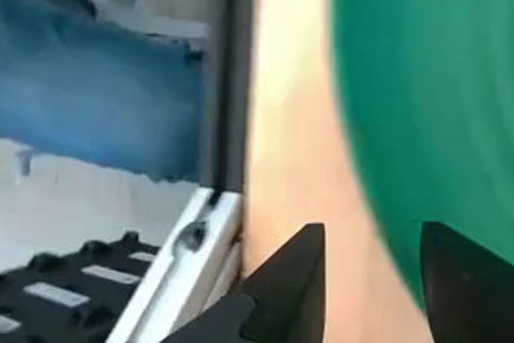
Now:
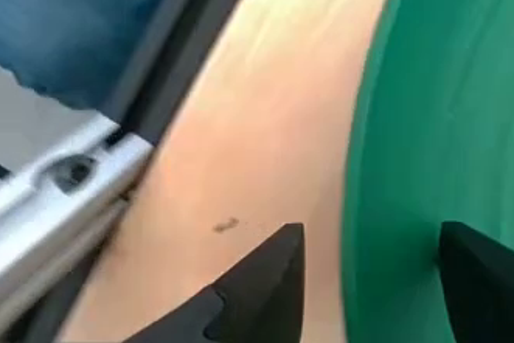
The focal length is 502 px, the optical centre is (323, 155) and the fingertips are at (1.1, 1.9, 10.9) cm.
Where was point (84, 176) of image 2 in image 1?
[202, 235]
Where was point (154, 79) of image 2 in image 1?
[223, 142]
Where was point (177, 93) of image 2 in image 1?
[240, 146]
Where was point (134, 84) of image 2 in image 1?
[210, 152]
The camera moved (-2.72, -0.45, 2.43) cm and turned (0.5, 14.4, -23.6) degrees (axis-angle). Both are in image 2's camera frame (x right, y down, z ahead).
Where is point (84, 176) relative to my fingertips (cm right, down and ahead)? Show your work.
Match in image 1: (202, 235)
Lens distortion: small
With the camera's turn undone = (202, 235) rotated by (-0.5, -14.4, 23.6) degrees = (34, 159)
Shift in x = 34 − 84 = -50 px
Pixels from centre = 34 − 323 = -289 px
Depth = (focal length × move right − pixels from centre × move ahead) ÷ shift = (502 × (-2.72) − (-289) × 2.43) ÷ (-50) = (-1365.44 − (-702.27)) ÷ (-50) = -663.17 ÷ (-50) = 13.3 cm
Right of the camera = (x − centre x) × depth ÷ focal length = (84 − 323) × 13.3 ÷ 502 = -6.3 cm
Down from the camera = (y − centre y) × depth ÷ focal length = (176 − 155) × 13.3 ÷ 502 = 0.6 cm
Offset = (right, down, depth) − fingertips = (-6.3, 0.6, 13.3) − (1.1, 1.9, 10.9) = (-7.4, -1.3, 2.4) cm
Is that point where the fingertips would close? no
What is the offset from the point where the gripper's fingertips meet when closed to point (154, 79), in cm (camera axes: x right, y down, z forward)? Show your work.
Match in image 1: (223, 142)
Lens distortion: small
With the camera's turn undone = (223, 142) rotated by (-0.5, -14.4, 23.6) degrees = (100, 76)
Shift in x = 100 − 154 = -54 px
Pixels from centre = 100 − 323 = -223 px
Depth = (focal length × move right − pixels from centre × move ahead) ÷ shift = (502 × (-2.72) − (-223) × 2.43) ÷ (-54) = (-1365.44 − (-541.89)) ÷ (-54) = -823.55 ÷ (-54) = 15.3 cm
Right of the camera = (x − centre x) × depth ÷ focal length = (154 − 323) × 15.3 ÷ 502 = -5.2 cm
Down from the camera = (y − centre y) × depth ÷ focal length = (79 − 155) × 15.3 ÷ 502 = -2.3 cm
Offset = (right, down, depth) − fingertips = (-5.2, -2.3, 15.3) − (1.1, 1.9, 10.9) = (-6.3, -4.2, 4.4) cm
Is that point where the fingertips would close? no
